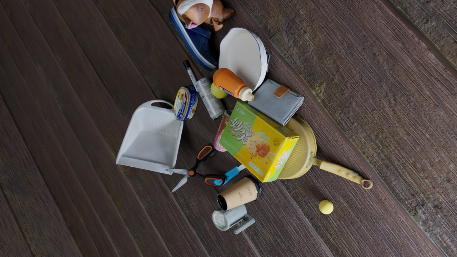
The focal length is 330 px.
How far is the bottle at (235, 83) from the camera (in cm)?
97.4
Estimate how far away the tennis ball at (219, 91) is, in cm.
109.6
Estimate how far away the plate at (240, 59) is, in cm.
100.0
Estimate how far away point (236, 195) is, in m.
1.069
